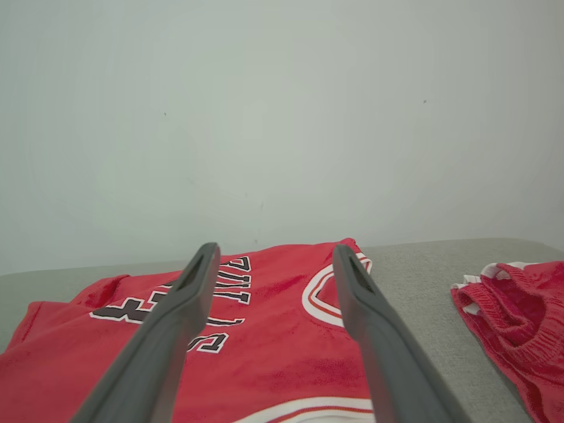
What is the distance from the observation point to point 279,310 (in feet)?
0.952

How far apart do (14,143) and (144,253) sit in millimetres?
411

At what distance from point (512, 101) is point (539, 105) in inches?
2.40

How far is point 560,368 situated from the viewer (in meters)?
0.185

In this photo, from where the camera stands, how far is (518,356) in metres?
0.199

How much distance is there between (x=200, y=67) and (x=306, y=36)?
22.8 cm

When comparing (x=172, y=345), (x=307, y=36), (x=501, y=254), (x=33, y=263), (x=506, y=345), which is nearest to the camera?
(x=172, y=345)

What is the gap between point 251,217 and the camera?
719 millimetres

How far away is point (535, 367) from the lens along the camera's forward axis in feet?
0.635

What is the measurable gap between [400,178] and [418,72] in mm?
222

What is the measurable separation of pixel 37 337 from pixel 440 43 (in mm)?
763

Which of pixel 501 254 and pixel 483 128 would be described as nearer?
pixel 501 254

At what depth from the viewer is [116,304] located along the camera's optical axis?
0.947 feet

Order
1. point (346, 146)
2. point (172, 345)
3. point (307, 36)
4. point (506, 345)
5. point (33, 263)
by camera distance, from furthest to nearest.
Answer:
point (33, 263) > point (346, 146) > point (307, 36) > point (506, 345) > point (172, 345)

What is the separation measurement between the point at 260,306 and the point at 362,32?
55.1 centimetres

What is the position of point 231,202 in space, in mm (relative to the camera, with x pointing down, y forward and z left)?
(-21, 705, 126)

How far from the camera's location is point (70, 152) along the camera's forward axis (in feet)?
2.226

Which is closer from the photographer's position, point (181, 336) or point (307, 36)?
point (181, 336)

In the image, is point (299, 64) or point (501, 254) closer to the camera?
point (501, 254)

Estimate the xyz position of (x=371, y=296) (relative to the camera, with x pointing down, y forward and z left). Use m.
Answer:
(0.025, 0.083, -0.026)

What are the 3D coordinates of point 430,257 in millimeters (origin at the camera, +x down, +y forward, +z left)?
(65, 399, -205)

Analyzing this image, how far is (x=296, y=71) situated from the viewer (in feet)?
1.940

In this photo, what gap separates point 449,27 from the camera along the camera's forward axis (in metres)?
0.549
